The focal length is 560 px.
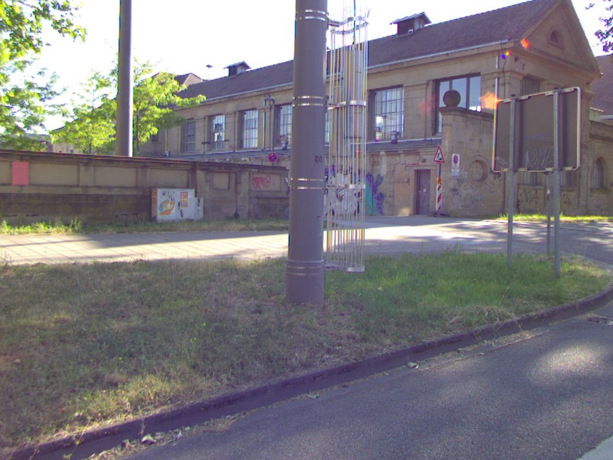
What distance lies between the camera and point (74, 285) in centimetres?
678

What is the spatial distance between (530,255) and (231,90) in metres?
36.0

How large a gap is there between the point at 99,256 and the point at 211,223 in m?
5.10

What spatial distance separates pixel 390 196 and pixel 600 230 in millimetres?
9977

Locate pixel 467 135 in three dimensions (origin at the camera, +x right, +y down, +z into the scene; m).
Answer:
(6.93, -3.95, 24.36)

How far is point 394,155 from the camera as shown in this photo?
2628 cm

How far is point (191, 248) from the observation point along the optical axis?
397 inches

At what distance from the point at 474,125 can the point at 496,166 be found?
15678 millimetres

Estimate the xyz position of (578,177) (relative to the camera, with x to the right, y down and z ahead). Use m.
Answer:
(15.18, -2.86, 31.95)

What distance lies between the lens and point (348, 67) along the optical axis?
255 inches

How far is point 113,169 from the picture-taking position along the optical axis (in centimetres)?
1392

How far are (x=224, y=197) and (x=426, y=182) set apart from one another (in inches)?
477

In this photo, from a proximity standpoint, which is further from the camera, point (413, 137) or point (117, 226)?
point (413, 137)

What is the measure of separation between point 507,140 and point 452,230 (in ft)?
19.8

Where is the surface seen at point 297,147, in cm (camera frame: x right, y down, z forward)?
(-11, -91, 636)

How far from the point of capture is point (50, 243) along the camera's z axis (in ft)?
32.4

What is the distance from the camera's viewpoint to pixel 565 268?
369 inches

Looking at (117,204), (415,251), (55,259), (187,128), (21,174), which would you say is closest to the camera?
(55,259)

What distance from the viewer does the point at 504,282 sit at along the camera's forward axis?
7868 millimetres

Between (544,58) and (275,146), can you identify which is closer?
(544,58)

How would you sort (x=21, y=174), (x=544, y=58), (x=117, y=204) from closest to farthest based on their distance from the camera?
1. (x=21, y=174)
2. (x=117, y=204)
3. (x=544, y=58)

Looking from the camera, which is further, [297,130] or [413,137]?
[413,137]

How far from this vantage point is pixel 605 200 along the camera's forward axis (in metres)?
34.6
